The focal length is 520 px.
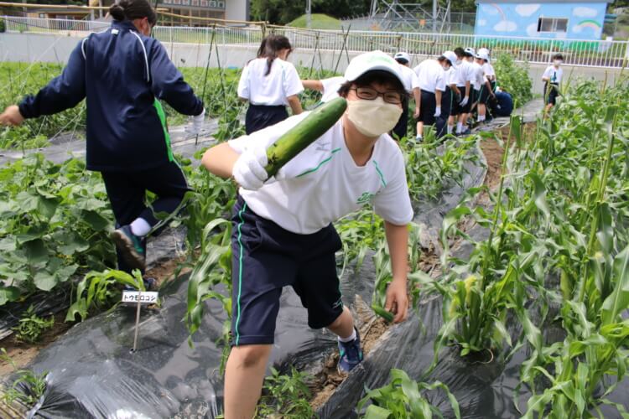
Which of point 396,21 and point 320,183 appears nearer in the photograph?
point 320,183

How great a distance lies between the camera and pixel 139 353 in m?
2.37

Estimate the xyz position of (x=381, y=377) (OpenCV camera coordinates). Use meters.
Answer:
(0.30, 0.76, 2.32)

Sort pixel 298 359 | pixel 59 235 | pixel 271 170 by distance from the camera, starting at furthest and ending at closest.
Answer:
pixel 59 235 → pixel 298 359 → pixel 271 170

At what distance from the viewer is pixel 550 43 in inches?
696

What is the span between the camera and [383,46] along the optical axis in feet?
58.7

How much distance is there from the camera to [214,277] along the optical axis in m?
2.41

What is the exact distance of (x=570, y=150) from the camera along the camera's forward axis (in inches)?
175

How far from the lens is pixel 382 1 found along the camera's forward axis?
42062 mm

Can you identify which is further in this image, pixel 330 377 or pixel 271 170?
pixel 330 377

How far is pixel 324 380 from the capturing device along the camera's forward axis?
2.35 meters

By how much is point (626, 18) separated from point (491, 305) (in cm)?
3351

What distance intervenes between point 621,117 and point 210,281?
4.92 m

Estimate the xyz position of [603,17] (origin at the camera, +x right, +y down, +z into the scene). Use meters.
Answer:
(16.36, -10.90, 29.17)

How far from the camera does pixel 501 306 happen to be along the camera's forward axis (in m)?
2.37

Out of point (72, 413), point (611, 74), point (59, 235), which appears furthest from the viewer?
point (611, 74)

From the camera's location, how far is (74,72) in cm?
267

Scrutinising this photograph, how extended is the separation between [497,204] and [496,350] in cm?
72

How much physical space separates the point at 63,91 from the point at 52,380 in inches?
56.9

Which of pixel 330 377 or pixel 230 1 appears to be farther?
pixel 230 1

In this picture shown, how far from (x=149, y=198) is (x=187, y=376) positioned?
1.40 metres

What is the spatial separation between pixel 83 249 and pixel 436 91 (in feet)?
19.9

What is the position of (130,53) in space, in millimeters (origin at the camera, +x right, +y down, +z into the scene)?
(-936, -795, 2619)
